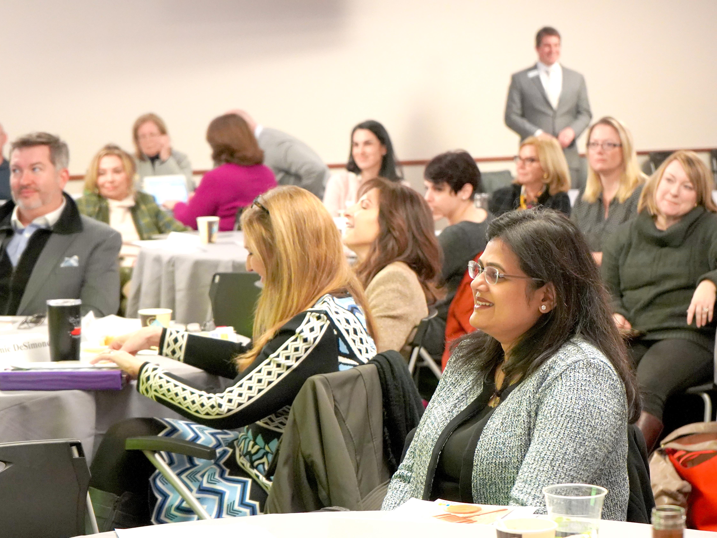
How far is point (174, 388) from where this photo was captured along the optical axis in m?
2.38

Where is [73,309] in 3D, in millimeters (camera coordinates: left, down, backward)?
(760, 108, -2615)

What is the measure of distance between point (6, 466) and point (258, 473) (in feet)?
2.33

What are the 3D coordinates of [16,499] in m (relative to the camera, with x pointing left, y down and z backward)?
(0.63, 0.43, -1.82)

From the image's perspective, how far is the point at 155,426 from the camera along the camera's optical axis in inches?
102

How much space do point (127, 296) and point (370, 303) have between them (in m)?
2.34

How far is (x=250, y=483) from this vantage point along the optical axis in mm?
2401

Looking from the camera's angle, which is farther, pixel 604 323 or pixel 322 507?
pixel 322 507

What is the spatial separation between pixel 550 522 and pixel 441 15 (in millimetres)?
9128

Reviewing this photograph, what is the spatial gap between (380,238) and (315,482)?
4.97 ft

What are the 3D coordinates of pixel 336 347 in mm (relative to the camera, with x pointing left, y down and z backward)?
(54, 190, -2351)

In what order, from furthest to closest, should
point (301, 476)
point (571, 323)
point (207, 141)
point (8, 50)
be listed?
point (8, 50)
point (207, 141)
point (301, 476)
point (571, 323)

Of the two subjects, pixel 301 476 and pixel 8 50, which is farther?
pixel 8 50

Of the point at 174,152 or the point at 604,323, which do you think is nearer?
the point at 604,323

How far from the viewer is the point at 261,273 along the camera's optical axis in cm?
249

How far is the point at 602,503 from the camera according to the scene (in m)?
1.45

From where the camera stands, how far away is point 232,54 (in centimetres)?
928

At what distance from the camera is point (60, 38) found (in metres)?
8.74

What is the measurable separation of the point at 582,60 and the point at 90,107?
5031mm

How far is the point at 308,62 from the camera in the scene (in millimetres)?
9532

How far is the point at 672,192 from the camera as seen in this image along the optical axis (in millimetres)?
3929

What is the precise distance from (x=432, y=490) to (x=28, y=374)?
3.92 ft

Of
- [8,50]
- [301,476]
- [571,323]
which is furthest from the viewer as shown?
[8,50]
